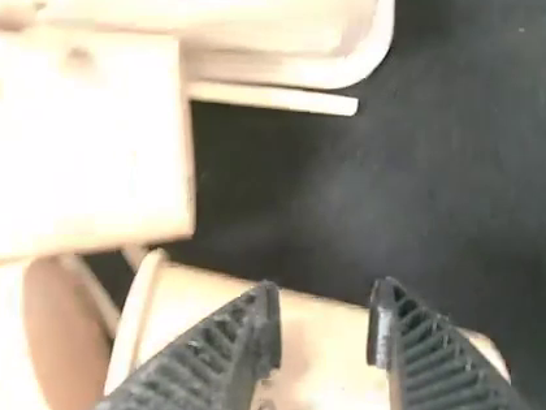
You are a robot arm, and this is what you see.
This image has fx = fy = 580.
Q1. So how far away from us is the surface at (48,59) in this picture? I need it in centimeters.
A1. It's about 13.7 centimeters away.

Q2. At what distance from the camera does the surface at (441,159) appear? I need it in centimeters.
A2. I'd say 17.8 centimeters.

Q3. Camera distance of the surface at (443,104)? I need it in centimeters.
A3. Approximately 17.9 centimeters.

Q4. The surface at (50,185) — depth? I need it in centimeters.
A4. Maybe 13.5 centimeters.

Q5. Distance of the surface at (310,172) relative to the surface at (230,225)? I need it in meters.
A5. 0.030 meters or so.

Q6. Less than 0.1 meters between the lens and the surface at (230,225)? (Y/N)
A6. N

